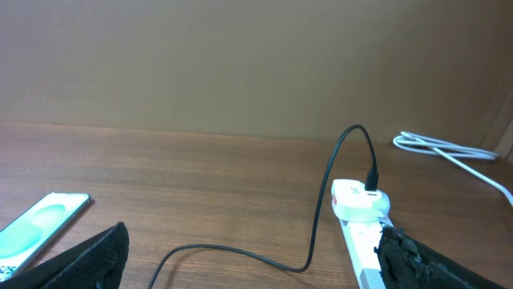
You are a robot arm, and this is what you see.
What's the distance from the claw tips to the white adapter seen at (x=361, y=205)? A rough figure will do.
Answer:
11in.
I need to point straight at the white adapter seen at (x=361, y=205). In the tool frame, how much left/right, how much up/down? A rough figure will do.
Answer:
Right by 5in, then down by 5in.
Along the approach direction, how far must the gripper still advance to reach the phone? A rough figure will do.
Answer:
7in.
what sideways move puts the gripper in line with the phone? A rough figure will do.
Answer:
Left by 11in.
